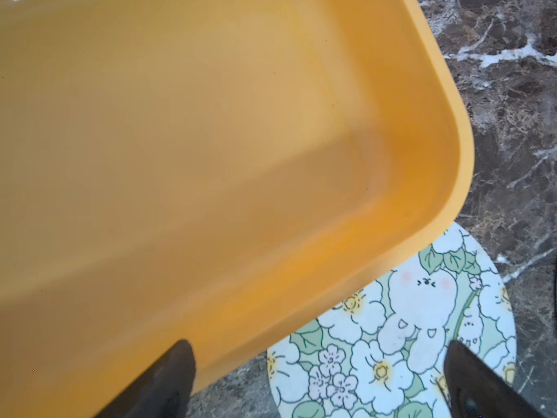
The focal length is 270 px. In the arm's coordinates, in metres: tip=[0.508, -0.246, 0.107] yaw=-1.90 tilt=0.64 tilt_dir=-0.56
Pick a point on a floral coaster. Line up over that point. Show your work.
Floral coaster: pixel (357, 381)
Going straight down, the gripper lands at: (311, 332)
Gap right in the picture ≈ 0.041 m
Gap up in the picture ≈ -0.052 m
Picture right, in the arm's axes = (cos(yaw), sin(yaw)) = (cos(-1.90), sin(-1.90)) = (-0.323, -0.946)
Picture up, in the arm's axes = (-sin(yaw), cos(yaw)) = (0.946, -0.323)
Move = gap right · picture right + gap up · picture up = 0.041 · (-0.323, -0.946) + (-0.052) · (0.946, -0.323) = (-0.062, -0.022) m
New position = tip + move = (0.508, -0.246) + (-0.062, -0.022) = (0.446, -0.268) m
Distance to move = √((-0.062)² + (-0.022)²) = 0.066 m
Lined up already (within 0.02 m)? 0.066 ≥ 0.02, so no
